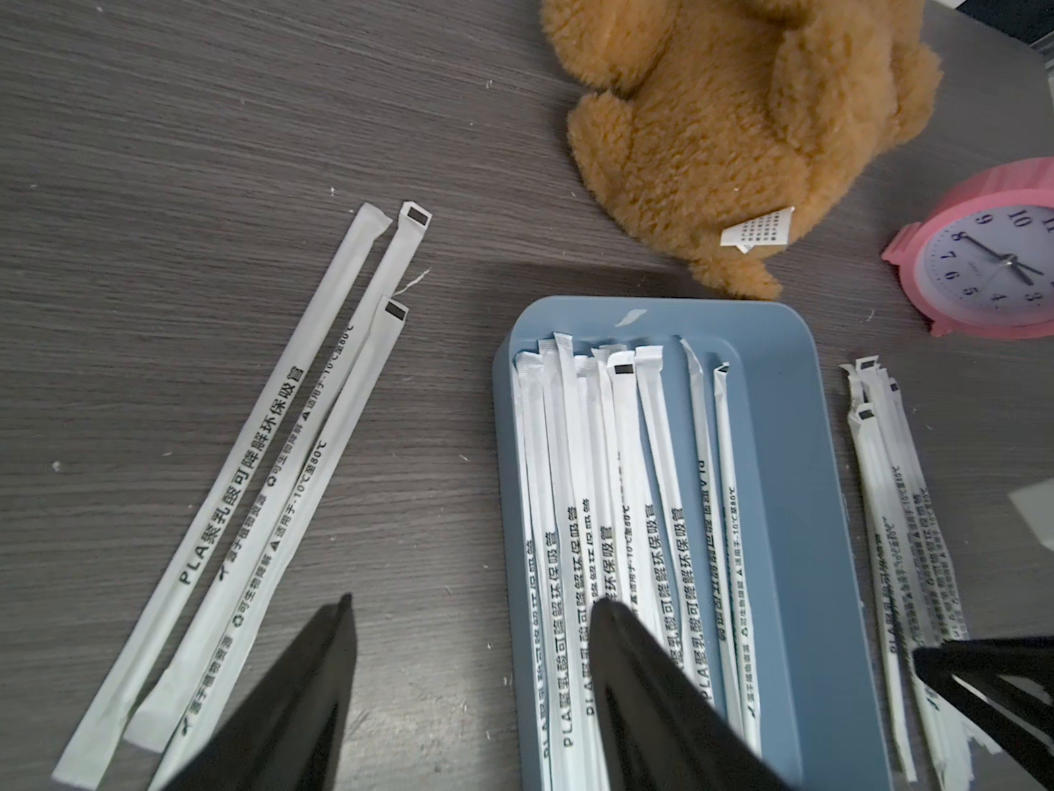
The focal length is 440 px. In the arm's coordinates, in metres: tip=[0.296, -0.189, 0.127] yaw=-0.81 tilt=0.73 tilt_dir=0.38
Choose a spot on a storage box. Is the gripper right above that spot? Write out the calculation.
Storage box: at (819, 706)
Where the gripper would land: (383, 552)
Offset right in the picture ≈ 0.224 m
Offset up in the picture ≈ -0.079 m
Picture right, in the arm's axes = (cos(yaw), sin(yaw)) = (cos(-0.81), sin(-0.81)) = (0.689, -0.724)
Picture up, in the arm's axes = (-sin(yaw), cos(yaw)) = (0.724, 0.689)
Move = offset right · picture right + offset up · picture up = 0.224 · (0.689, -0.724) + (-0.079) · (0.724, 0.689) = (0.097, -0.217) m
New position = tip + move = (0.296, -0.189) + (0.097, -0.217) = (0.393, -0.406) m
Length of the move = √(0.097² + (-0.217)²) = 0.238 m
Lined up (within 0.02 m)? 0.238 ≥ 0.02, so no
